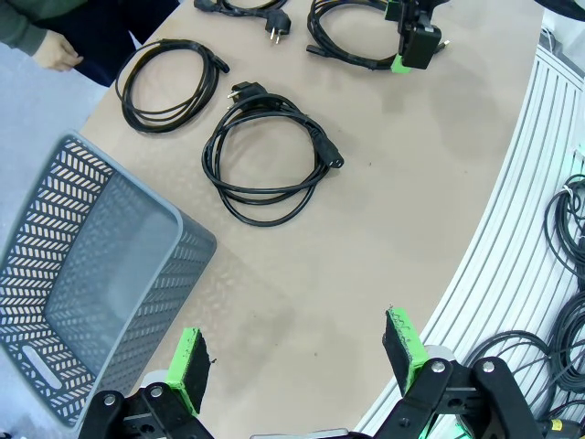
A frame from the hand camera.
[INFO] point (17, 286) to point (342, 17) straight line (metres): 0.634
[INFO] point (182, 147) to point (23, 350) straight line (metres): 0.367
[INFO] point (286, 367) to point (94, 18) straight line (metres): 0.885
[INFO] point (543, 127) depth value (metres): 0.406
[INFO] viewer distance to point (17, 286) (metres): 0.353
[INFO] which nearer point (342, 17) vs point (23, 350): point (23, 350)
